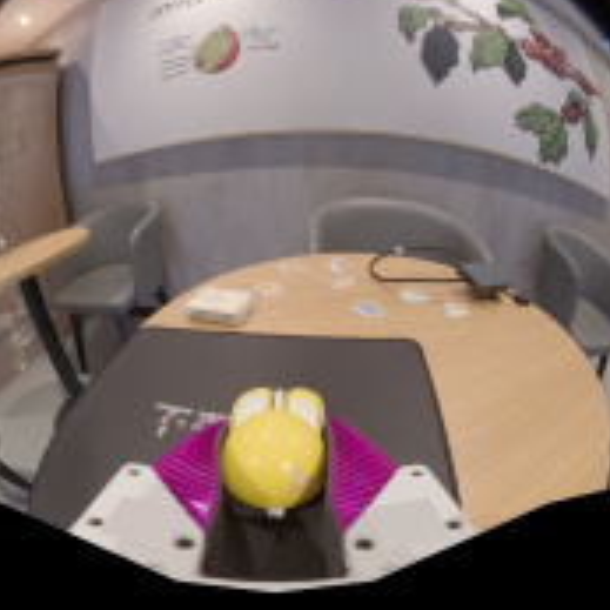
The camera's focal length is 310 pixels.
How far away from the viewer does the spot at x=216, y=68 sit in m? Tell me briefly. The estimated depth of the spot at x=216, y=68 from the camera is 1.022 metres.
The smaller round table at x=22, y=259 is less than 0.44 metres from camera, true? no
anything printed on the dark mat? Yes, there's white lettering on it, partly hidden by the gripper.
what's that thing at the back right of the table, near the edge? It's a small dark box-like device with a black cable looping from it.
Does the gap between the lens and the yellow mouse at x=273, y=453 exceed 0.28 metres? no
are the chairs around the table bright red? No, they're grey.
